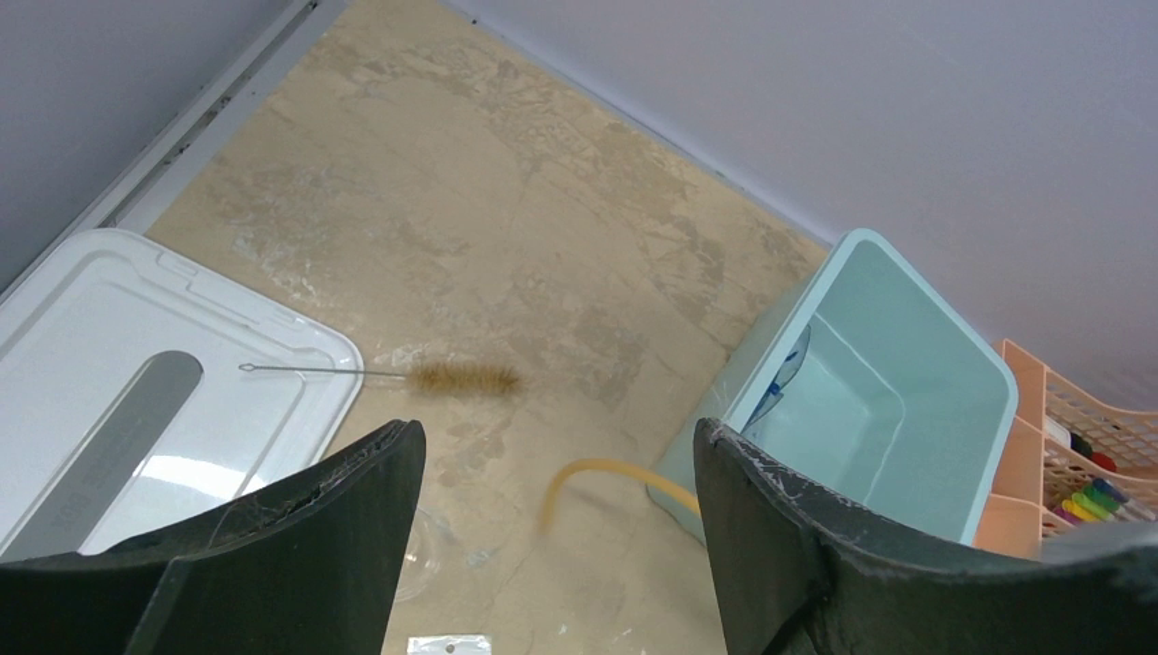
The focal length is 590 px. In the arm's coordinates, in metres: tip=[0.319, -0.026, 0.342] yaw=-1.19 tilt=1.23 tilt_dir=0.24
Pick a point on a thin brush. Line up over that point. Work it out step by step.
Thin brush: pixel (440, 375)
Spot straight below the gripper: (410, 516)
Offset right in the image ≈ 0.011 m
Offset up in the image ≈ 0.109 m
Image right, in the arm's axes = (cos(yaw), sin(yaw)) = (cos(-1.19), sin(-1.19)) = (0.372, -0.928)
Image up, in the arm's axes = (-sin(yaw), cos(yaw)) = (0.928, 0.372)
Move = offset right · image right + offset up · image up = 0.011 · (0.372, -0.928) + 0.109 · (0.928, 0.372) = (0.105, 0.030) m
Goal = tip + move = (0.319, -0.026) + (0.105, 0.030) = (0.424, 0.004) m
Length of the move = √(0.105² + 0.030²) = 0.109 m
Lined up already (within 0.02 m)? 0.109 ≥ 0.02, so no
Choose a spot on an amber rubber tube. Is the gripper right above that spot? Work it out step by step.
Amber rubber tube: pixel (585, 464)
Spot straight below the gripper: (410, 516)
Offset right in the image ≈ 0.137 m
Offset up in the image ≈ 0.045 m
Image right, in the arm's axes = (cos(yaw), sin(yaw)) = (cos(-1.19), sin(-1.19)) = (0.372, -0.928)
Image up, in the arm's axes = (-sin(yaw), cos(yaw)) = (0.928, 0.372)
Move = offset right · image right + offset up · image up = 0.137 · (0.372, -0.928) + 0.045 · (0.928, 0.372) = (0.093, -0.110) m
Goal = tip + move = (0.319, -0.026) + (0.093, -0.110) = (0.412, -0.136) m
Length of the move = √(0.093² + (-0.110)²) = 0.144 m
Lined up (within 0.02 m)? 0.144 ≥ 0.02, so no
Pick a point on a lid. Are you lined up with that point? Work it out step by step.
Lid: pixel (146, 433)
Spot straight below the gripper: (410, 516)
Offset right in the image ≈ -0.173 m
Offset up in the image ≈ 0.044 m
Image right, in the arm's axes = (cos(yaw), sin(yaw)) = (cos(-1.19), sin(-1.19)) = (0.372, -0.928)
Image up, in the arm's axes = (-sin(yaw), cos(yaw)) = (0.928, 0.372)
Move = offset right · image right + offset up · image up = -0.173 · (0.372, -0.928) + 0.044 · (0.928, 0.372) = (-0.024, 0.177) m
Goal = tip + move = (0.319, -0.026) + (-0.024, 0.177) = (0.295, 0.151) m
Length of the move = √((-0.024)² + 0.177²) = 0.179 m
Lined up (within 0.02 m)? 0.179 ≥ 0.02, so no
